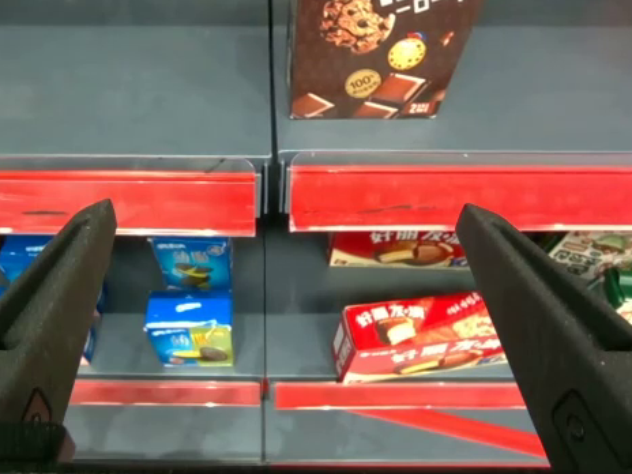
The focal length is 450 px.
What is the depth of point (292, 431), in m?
0.814
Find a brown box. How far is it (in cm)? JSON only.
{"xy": [379, 34], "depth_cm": 22.5}
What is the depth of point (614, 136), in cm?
26.2
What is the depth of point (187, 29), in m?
0.337
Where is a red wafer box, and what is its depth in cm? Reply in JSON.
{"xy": [403, 338], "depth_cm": 50.8}
